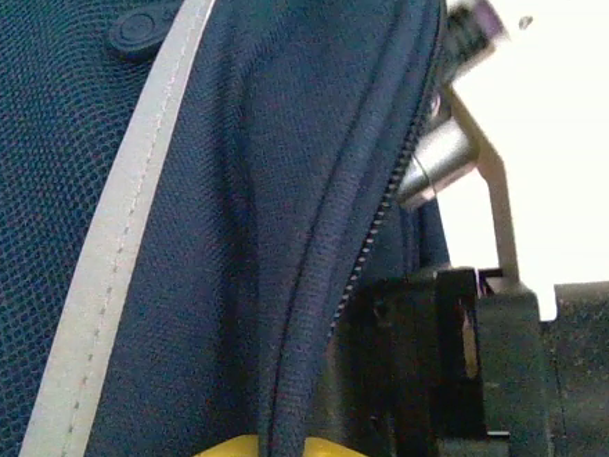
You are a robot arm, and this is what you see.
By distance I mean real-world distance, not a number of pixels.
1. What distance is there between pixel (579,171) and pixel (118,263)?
Approx. 14.5 inches
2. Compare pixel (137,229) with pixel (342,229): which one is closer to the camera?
Pixel (342,229)
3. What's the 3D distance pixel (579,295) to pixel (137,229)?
Approx. 3.8 inches
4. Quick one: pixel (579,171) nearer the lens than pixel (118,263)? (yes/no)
No
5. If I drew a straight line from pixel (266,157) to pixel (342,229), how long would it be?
Approx. 1.0 inches
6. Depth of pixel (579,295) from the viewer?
Approx. 4.9 inches
